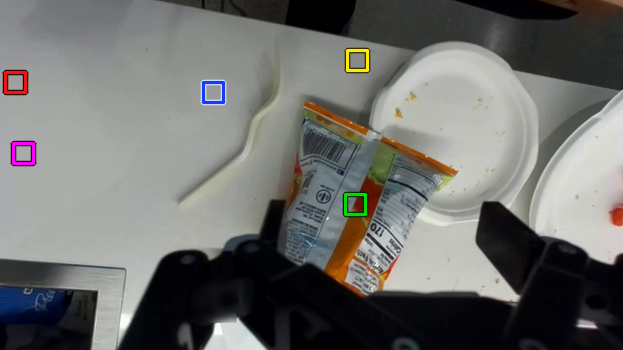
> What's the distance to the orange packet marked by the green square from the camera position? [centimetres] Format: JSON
{"result_cm": 22.7}
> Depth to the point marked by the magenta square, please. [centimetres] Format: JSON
{"result_cm": 25.3}
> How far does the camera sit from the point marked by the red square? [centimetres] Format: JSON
{"result_cm": 25.1}
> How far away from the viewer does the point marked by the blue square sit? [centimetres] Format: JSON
{"result_cm": 27.1}
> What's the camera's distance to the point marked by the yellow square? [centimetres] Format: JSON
{"result_cm": 29.0}
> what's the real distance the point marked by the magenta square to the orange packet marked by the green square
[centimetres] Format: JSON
{"result_cm": 23.6}
